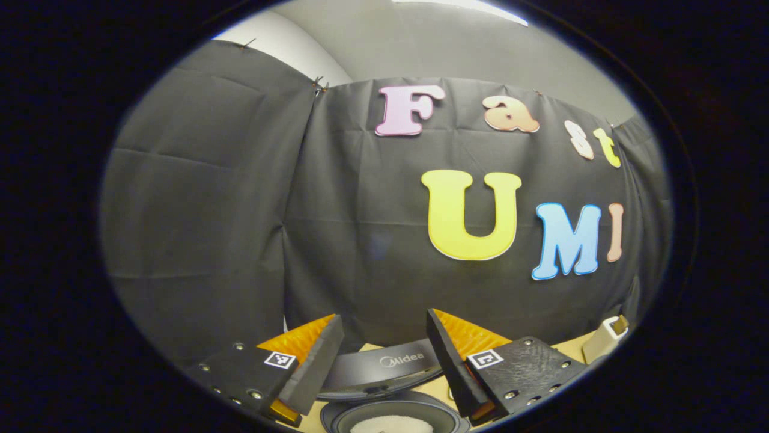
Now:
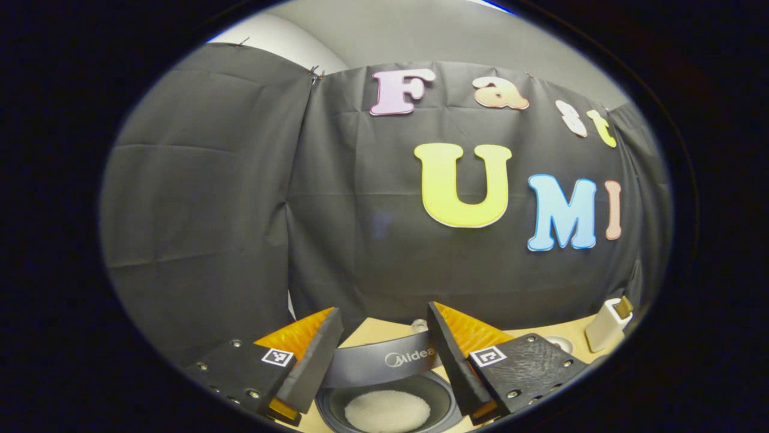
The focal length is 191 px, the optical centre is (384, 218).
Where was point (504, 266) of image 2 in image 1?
[508, 296]
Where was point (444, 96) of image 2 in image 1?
[453, 117]
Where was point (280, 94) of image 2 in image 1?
[281, 106]
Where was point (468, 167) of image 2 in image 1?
[477, 197]
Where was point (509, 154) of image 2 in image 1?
[519, 182]
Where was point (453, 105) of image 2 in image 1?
[463, 127]
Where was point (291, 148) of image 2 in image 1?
[290, 165]
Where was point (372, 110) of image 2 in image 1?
[378, 130]
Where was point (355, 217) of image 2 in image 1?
[356, 245]
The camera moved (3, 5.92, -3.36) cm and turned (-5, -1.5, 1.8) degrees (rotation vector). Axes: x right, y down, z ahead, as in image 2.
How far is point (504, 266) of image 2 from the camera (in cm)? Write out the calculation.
Same point in image 1: (508, 296)
Lens distortion: too large to triangulate
Depth ~ 57.4 cm
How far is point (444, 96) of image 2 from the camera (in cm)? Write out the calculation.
Same point in image 1: (453, 117)
Lens distortion: too large to triangulate
Depth ~ 66.9 cm
